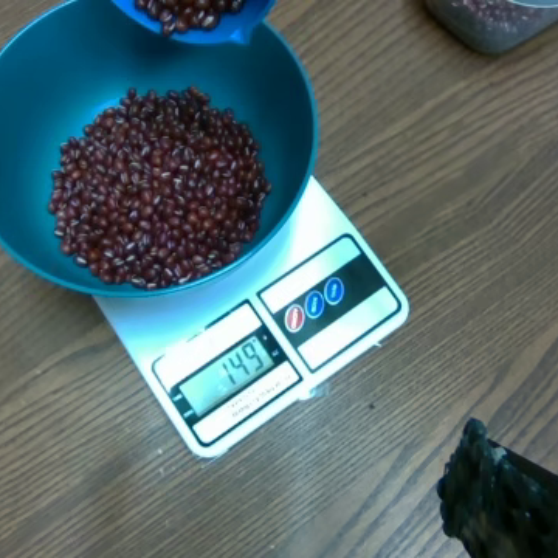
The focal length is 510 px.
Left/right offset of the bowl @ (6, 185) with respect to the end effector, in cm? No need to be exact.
It comes to 11 centimeters to the left.
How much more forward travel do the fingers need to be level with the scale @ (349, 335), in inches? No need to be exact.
That'd be 7 inches.
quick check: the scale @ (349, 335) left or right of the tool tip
The scale @ (349, 335)? right.
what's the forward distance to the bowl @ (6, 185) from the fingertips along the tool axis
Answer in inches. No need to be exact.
7 inches.
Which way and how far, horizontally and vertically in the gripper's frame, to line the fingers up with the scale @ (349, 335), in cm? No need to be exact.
It's 8 centimeters to the right and 9 centimeters down.
